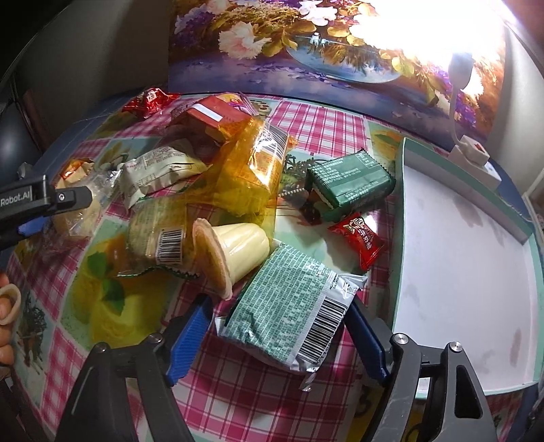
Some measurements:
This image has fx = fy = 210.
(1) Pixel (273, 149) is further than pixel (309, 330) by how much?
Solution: Around 40 mm
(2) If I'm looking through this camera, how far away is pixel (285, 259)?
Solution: Around 110 mm
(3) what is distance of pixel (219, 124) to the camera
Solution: Around 169 mm
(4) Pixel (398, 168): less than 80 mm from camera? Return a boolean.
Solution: False
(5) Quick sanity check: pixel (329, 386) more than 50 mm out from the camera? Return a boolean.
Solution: True
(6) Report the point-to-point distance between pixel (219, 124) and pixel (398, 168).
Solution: Around 171 mm
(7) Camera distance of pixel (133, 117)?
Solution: Around 262 mm
